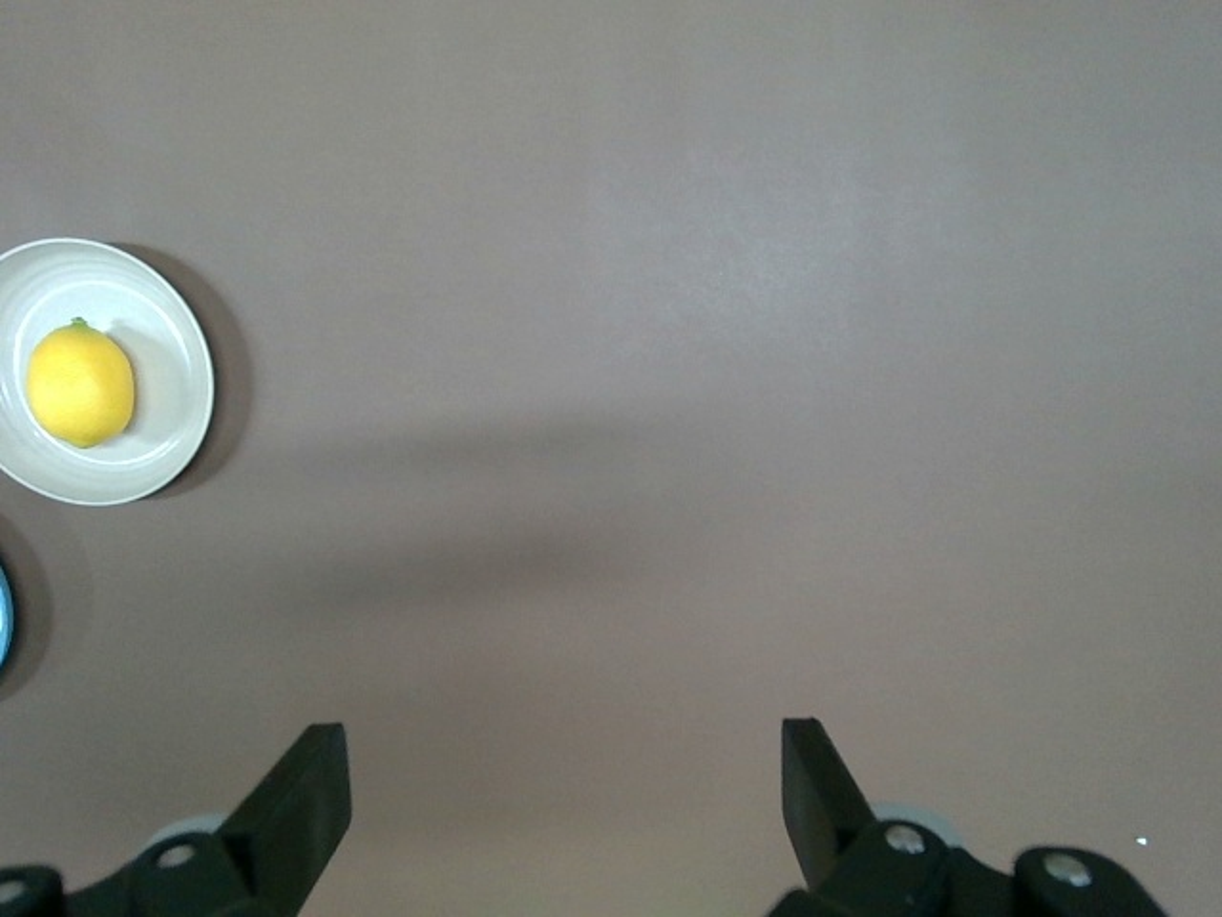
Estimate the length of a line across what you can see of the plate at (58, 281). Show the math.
True size ≈ 19.3 cm
Edges: (106, 245), (106, 505)
Size in pixels = 505 - 245 = 260 px
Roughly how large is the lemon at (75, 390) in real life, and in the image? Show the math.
True size ≈ 7.2 cm
Edges: (41, 425), (118, 348)
Size in pixels = √((118 - 41)² + (425 - 348)²) = 109 px
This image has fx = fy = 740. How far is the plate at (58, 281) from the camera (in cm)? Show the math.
Distance = focal length · true size / size in pixels = 740 · 19.3 / 260 = 54.9 cm
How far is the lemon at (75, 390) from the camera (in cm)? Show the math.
Distance = focal length · true size / size in pixels = 740 · 7.2 / 109 = 48.9 cm
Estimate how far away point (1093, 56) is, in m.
0.511
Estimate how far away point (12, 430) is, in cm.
55.1
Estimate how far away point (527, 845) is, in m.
0.632
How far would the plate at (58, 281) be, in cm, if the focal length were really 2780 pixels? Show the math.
Distance = focal length · true size / size in pixels = 2780 · 19.3 / 260 = 206.4 cm
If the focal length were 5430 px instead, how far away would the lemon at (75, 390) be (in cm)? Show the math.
Distance = focal length · true size / size in pixels = 5430 · 7.2 / 109 = 358.7 cm
